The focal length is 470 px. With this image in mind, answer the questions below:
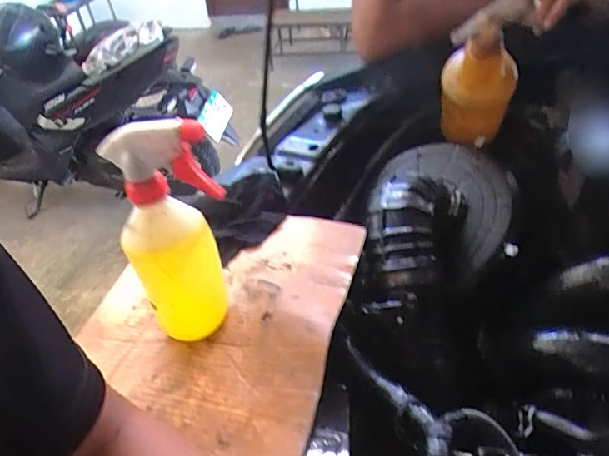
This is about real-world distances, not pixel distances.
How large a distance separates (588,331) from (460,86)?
0.330 meters

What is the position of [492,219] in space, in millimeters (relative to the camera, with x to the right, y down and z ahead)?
(239, -11, 595)

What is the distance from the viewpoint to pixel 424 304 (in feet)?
1.610

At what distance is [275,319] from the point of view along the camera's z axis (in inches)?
17.46

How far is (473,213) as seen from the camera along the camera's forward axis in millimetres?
614

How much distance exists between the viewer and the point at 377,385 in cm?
42.2

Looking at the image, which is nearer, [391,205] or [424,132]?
[391,205]

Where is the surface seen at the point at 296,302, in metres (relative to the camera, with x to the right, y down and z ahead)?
(-0.008, 0.073, 0.457)

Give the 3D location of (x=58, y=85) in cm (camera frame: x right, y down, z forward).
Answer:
(-101.5, -59.0, 193.0)

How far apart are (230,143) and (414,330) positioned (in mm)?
1656

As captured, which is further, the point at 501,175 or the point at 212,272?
the point at 501,175

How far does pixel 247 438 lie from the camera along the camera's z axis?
1.221 feet

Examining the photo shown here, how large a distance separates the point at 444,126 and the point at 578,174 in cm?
18.7

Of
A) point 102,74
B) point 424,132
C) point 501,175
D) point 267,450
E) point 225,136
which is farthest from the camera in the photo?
point 225,136

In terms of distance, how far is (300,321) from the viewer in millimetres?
433

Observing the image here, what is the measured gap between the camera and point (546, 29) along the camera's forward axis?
0.714 m

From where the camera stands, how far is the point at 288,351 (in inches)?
16.33

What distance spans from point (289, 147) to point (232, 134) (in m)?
1.389

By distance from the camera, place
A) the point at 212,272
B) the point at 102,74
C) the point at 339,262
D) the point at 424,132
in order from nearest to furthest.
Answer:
the point at 212,272, the point at 339,262, the point at 424,132, the point at 102,74

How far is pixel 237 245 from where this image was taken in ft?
1.789

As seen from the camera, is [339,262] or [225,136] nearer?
[339,262]

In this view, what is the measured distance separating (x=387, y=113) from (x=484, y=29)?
0.282 meters

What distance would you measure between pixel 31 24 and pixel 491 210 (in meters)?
2.080
